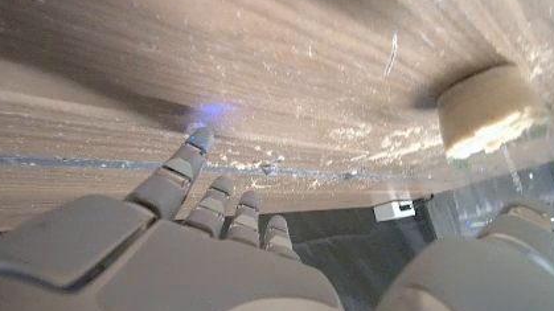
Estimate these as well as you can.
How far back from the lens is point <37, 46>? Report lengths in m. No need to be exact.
Somewhere near 0.13m.
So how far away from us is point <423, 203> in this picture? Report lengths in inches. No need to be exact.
The camera is 46in from point <423, 203>.
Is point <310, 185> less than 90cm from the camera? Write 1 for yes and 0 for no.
1
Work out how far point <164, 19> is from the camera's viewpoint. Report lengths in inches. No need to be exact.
The depth is 5in.
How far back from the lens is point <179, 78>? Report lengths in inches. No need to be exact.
It's about 6in away.
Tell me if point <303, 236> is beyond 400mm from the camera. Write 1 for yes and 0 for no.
1
